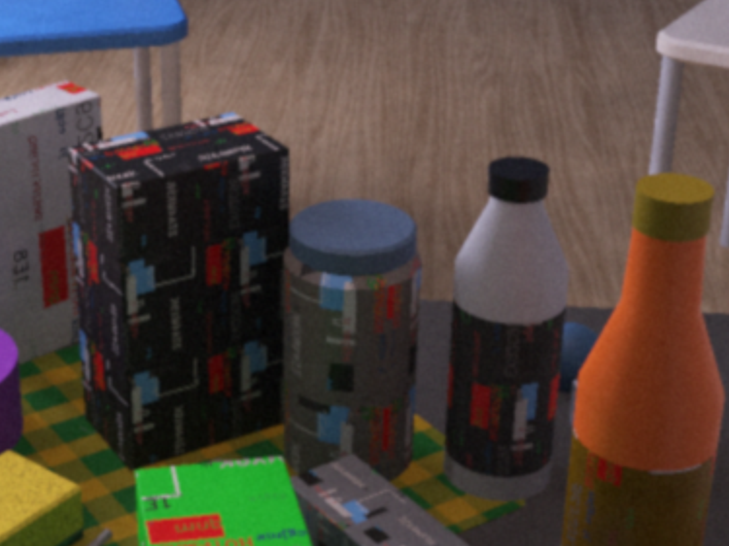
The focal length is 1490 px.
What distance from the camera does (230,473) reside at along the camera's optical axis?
27.57 inches

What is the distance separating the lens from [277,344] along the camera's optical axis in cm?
84.7

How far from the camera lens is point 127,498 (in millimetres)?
803

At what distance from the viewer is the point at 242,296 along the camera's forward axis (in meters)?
0.819

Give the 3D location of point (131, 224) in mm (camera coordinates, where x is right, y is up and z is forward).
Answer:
(-120, 25, 760)

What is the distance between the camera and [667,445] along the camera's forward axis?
640mm

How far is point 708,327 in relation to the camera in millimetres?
998

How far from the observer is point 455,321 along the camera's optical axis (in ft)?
2.591

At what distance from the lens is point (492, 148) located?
9.454 ft

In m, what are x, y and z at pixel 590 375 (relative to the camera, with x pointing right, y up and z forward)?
(0.095, -0.044, 0.652)

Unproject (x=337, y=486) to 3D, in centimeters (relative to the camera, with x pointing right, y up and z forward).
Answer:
(-1.4, -10.7, 75.2)

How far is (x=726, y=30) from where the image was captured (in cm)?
205.4
